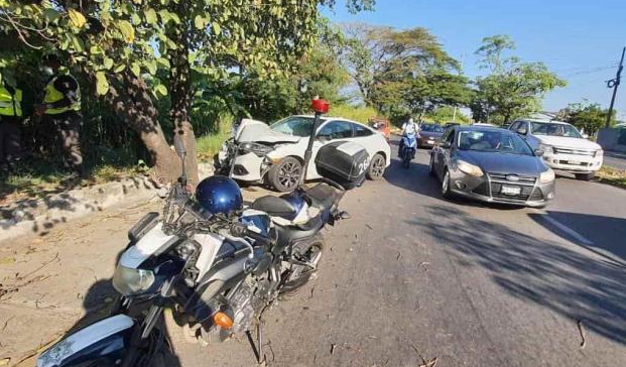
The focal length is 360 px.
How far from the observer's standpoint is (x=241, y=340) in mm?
2736

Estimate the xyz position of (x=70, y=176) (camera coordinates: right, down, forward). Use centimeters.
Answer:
(-367, -9, 556)

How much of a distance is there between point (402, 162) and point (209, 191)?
9.82 meters

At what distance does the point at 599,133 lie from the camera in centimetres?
3023

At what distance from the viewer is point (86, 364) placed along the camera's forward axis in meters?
1.78

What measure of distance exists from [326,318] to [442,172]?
5637mm

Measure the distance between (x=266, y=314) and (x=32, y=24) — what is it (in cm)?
312

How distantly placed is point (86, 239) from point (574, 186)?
10.7m

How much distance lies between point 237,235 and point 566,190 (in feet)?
30.0

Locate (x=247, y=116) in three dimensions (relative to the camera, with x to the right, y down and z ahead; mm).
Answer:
(-2201, -2258, 12300)

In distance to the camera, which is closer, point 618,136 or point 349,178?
point 349,178

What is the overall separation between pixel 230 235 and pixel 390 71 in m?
41.5

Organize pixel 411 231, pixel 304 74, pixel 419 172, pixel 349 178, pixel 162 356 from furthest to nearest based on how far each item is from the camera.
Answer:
1. pixel 304 74
2. pixel 419 172
3. pixel 411 231
4. pixel 349 178
5. pixel 162 356

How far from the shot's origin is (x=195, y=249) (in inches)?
84.6

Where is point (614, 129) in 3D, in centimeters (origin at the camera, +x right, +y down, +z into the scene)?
(2443, -436, 2860)

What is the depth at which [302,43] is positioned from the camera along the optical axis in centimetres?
582

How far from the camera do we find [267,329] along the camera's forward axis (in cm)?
286

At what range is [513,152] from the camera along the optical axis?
692cm

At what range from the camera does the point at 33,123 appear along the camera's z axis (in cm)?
626

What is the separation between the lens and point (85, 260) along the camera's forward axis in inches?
148

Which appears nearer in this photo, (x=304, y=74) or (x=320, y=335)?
(x=320, y=335)

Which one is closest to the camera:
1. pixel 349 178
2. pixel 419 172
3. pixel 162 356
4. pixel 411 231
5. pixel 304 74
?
pixel 162 356
